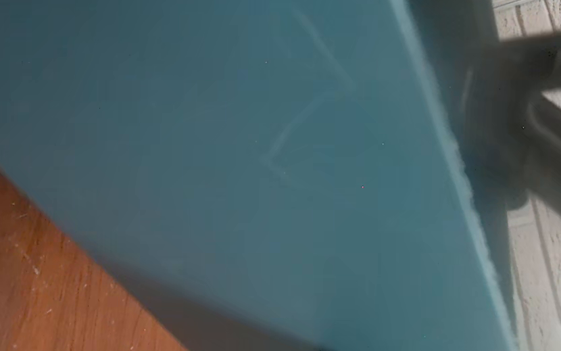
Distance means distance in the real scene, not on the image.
How far are the spot at 34,306 and the spot at 61,337 from each other?
About 2.1 cm.
How far does the camera sit from the spot at 553,262?
About 60.4 cm.
Along the viewing direction, how far away is the spot at 34,306?
About 24.5 cm.
Would you say the spot at 15,333 is behind the spot at 105,315, depth-wise, from the camera's view?
No.
What's the camera depth reading for the spot at 99,322?
About 27.3 cm.
What's the distance to the spot at 119,308 from the camera position?
About 28.4 cm.
